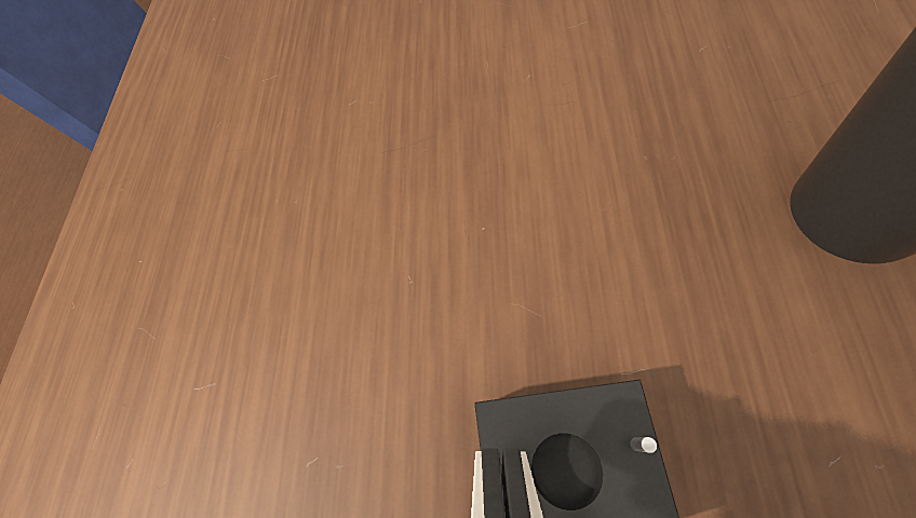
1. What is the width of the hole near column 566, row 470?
1.0 inches
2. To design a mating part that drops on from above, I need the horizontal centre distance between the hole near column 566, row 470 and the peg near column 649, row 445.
1.1 inches
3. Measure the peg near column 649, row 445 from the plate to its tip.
0.8 inches
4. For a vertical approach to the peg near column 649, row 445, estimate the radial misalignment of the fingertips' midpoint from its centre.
1.9 inches
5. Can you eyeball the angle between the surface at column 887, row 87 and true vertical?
4°
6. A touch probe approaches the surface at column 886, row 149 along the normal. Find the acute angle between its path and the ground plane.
4°
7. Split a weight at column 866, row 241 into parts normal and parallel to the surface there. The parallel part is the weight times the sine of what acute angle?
86°
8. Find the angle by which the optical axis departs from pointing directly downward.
25°
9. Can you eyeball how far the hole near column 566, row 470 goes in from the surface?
0.6 inches
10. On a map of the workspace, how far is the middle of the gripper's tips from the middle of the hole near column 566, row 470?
0.8 inches
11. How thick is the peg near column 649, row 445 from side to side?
0.2 inches
